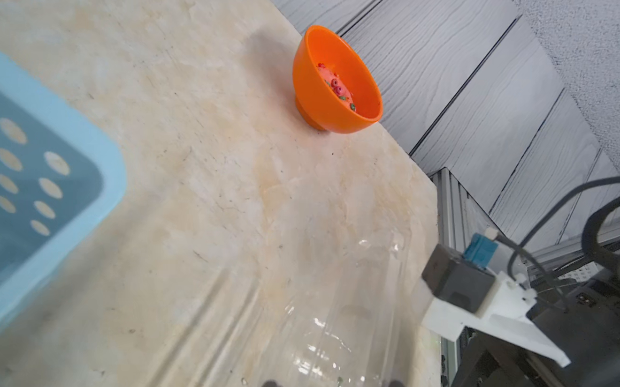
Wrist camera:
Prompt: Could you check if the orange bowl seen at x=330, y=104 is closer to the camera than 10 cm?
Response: nope

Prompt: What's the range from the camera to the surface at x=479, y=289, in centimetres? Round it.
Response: 17 cm

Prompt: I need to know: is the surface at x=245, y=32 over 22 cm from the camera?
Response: yep

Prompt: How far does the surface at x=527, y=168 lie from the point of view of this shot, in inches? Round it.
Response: 23 in

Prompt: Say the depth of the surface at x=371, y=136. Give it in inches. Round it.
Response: 17 in

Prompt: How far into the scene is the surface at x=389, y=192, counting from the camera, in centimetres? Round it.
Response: 41 cm

